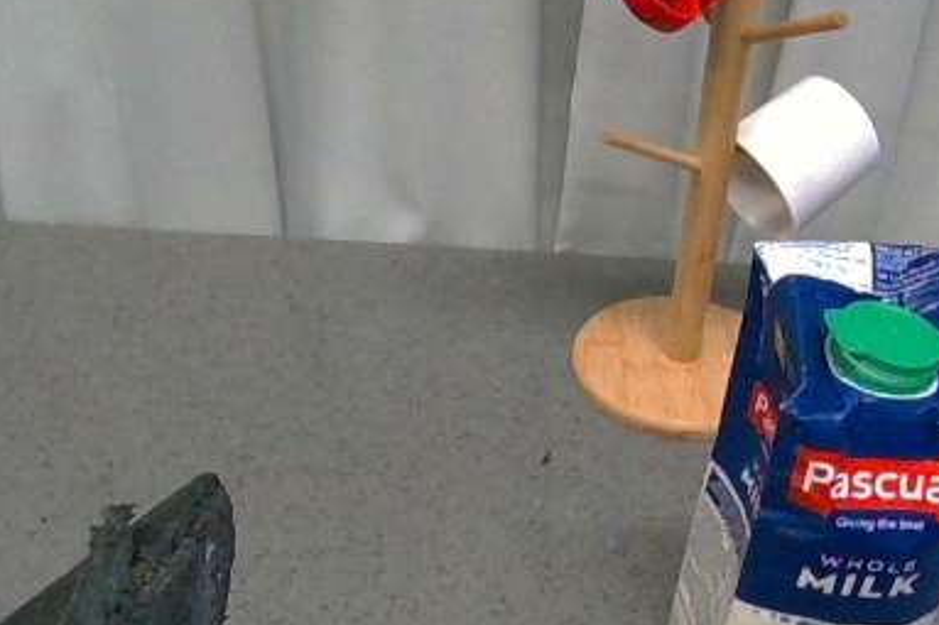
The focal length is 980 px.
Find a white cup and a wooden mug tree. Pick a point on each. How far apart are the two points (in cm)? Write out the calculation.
White cup: pixel (807, 140), depth ≈ 50.8 cm
Wooden mug tree: pixel (650, 356), depth ≈ 58.5 cm
Difference in the image plane ≈ 13.5 cm
Depth difference = 58.5 - 50.8 = 7.7 cm
Straight-line distance = √(difference in the image plane² + depth difference²) = √(13.5² + 7.7²) = 15.5 cm
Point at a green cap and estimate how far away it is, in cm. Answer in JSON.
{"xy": [883, 349], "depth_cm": 27.2}
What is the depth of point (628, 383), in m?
0.56
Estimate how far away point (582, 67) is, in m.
0.61
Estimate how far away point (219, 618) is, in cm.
9.5
